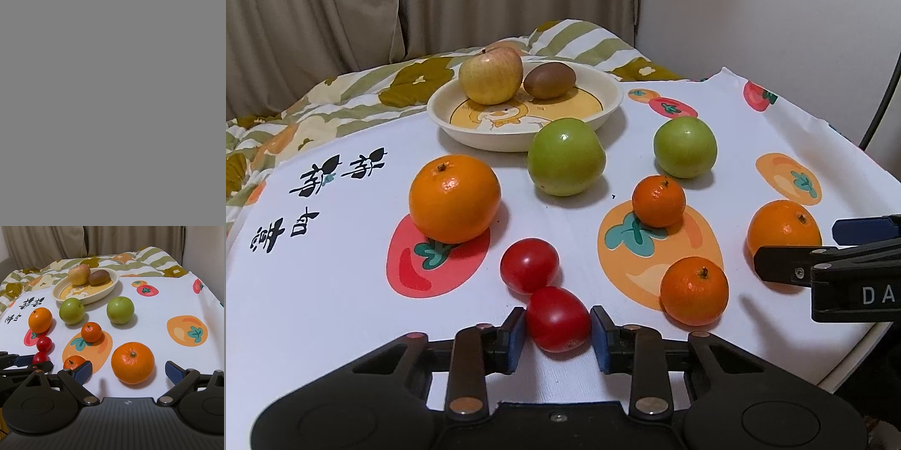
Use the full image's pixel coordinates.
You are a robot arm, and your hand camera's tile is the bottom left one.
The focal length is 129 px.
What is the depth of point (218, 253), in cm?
58.6
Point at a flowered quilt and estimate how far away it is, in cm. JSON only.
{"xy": [108, 262], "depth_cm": 83.8}
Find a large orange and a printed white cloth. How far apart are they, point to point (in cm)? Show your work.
Large orange: pixel (133, 362), depth ≈ 11.9 cm
Printed white cloth: pixel (160, 308), depth ≈ 28.0 cm
Gap in the image plane ≈ 10.7 cm
Depth gap = 28.0 − 11.9 = 16.1 cm
Distance = √(gap in the image plane² + depth gap²) = √(10.7² + 16.1²) = 19.3 cm
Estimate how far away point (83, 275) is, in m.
0.336
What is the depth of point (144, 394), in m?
0.160
